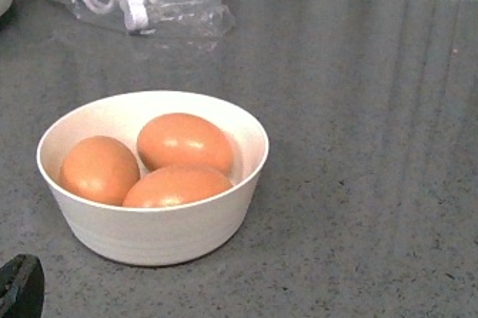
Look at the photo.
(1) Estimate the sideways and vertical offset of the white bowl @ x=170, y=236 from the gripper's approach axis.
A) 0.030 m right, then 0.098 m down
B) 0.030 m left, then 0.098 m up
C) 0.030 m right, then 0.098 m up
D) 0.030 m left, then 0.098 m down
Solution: D
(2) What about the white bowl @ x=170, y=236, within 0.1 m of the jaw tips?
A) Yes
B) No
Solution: B
